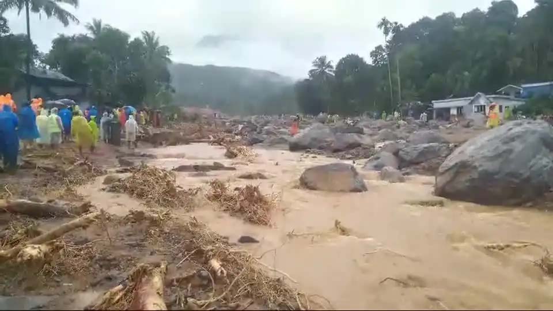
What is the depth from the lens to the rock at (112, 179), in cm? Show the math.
Edge pixels: (103, 180), (121, 177)
Physical size parallel to the image plane ≈ 33.5 cm
Size in pixels = √((121 - 103)² + (180 - 177)²) = 18 px
Focal length ≈ 500 px
Depth = focal length · physical size / size in pixels = 500 · 33.5 / 18 = 930.6 cm
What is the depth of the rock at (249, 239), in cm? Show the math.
Edge pixels: (237, 241), (259, 241)
Physical size parallel to the image plane ≈ 23.6 cm
Size in pixels = 259 - 237 = 22 px
Depth = focal length · physical size / size in pixels = 500 · 23.6 / 22 = 536.4 cm
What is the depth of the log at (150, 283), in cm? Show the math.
Edge pixels: (161, 262), (160, 310)
Physical size parallel to the image plane ≈ 33.2 cm
Size in pixels = √((161 - 160)² + (310 - 262)²) = 48 px
Depth = focal length · physical size / size in pixels = 500 · 33.2 / 48 = 345.8 cm
